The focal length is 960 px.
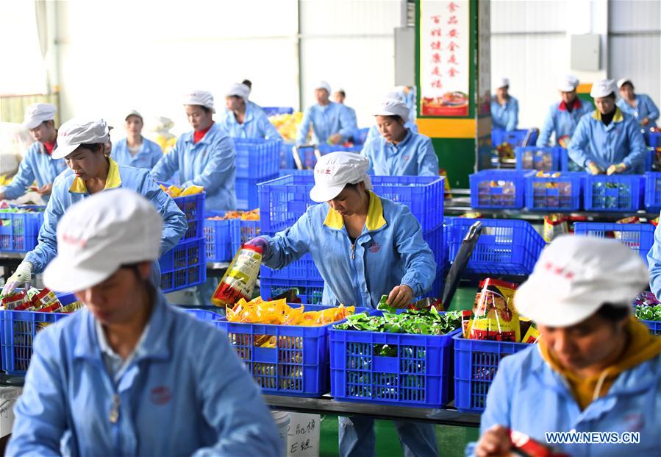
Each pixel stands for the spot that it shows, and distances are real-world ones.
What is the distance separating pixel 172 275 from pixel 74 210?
359 cm

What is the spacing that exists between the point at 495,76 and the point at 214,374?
18.6 meters

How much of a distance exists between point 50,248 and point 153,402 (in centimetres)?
248

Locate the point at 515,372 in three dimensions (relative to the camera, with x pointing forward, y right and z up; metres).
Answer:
(2.24, 0.43, -0.34)

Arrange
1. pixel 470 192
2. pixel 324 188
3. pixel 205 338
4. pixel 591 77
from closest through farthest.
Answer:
pixel 205 338 → pixel 324 188 → pixel 470 192 → pixel 591 77

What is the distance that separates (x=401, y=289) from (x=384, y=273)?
445mm

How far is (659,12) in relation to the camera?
18609mm

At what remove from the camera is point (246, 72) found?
21.5 meters

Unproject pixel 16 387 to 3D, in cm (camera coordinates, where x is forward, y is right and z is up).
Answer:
(369, -121, -61)

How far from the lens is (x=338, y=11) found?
67.8 feet

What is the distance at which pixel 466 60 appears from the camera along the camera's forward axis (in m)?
10.8

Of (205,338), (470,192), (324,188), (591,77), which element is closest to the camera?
(205,338)

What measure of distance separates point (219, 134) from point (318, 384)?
407cm

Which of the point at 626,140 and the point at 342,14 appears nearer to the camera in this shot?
the point at 626,140

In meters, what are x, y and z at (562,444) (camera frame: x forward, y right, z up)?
(2.20, 0.53, -0.49)

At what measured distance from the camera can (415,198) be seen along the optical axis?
17.5ft

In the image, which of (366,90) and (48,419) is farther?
(366,90)

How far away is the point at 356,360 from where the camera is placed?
3350 mm

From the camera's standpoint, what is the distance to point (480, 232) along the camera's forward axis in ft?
17.6

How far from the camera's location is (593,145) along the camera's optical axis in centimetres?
912

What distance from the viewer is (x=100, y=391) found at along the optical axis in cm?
213

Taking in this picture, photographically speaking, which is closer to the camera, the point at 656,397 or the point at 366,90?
the point at 656,397

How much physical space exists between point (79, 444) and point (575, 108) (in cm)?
1026
